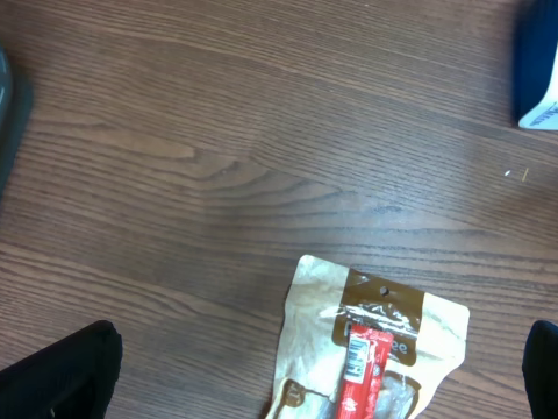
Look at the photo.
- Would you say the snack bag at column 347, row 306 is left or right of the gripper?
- Right.
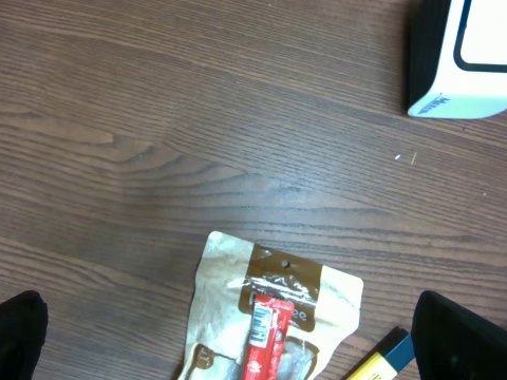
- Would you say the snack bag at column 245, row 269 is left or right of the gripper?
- Right.
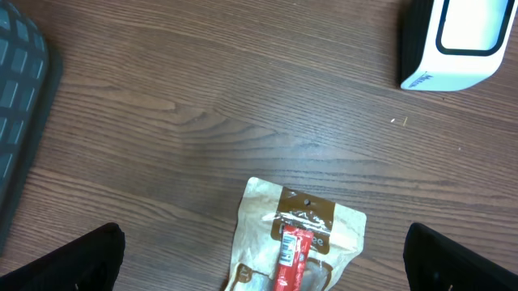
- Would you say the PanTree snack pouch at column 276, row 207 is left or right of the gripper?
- Right.
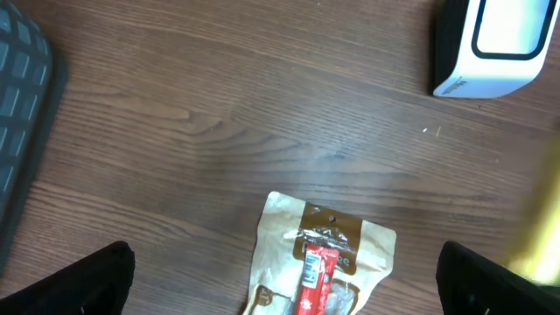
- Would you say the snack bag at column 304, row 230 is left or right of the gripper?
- Right.
